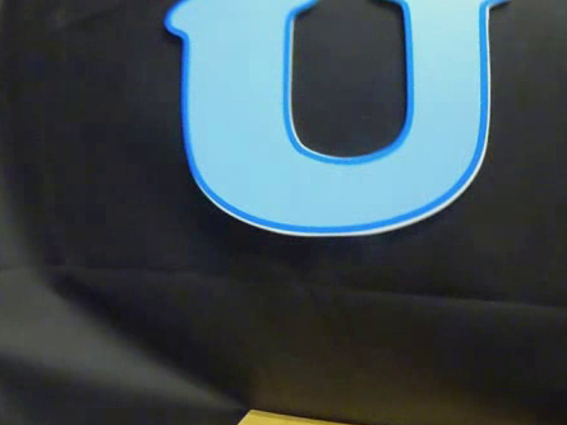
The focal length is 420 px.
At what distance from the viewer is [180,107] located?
0.433 m

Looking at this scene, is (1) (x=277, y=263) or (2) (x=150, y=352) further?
(2) (x=150, y=352)

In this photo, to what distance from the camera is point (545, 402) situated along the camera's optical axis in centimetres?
36.4

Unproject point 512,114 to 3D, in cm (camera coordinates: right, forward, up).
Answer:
(19.0, 31.2, 11.0)

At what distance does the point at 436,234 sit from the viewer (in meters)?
0.361

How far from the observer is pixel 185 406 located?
57.4cm

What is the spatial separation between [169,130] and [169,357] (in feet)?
1.179

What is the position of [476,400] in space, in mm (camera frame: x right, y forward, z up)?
(228, 400, -252)

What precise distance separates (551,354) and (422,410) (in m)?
0.190

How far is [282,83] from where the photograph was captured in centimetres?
38.4

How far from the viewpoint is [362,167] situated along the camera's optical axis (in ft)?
1.215

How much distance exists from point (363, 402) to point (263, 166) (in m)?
0.356

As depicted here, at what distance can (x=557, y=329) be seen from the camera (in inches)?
13.21

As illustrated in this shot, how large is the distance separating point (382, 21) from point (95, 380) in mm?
648

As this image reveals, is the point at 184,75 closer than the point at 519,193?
No

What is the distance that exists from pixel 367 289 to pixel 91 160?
0.396m

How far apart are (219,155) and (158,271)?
0.620 feet

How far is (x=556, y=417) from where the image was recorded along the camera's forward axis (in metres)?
0.366

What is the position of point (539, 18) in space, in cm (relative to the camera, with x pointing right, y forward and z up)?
(20.5, 28.3, 22.1)

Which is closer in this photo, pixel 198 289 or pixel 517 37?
pixel 517 37

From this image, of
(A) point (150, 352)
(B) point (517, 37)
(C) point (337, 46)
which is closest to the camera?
(B) point (517, 37)

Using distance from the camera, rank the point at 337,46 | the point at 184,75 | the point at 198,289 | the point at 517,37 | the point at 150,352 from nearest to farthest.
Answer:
1. the point at 517,37
2. the point at 337,46
3. the point at 184,75
4. the point at 198,289
5. the point at 150,352

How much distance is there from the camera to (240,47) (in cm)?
39.4
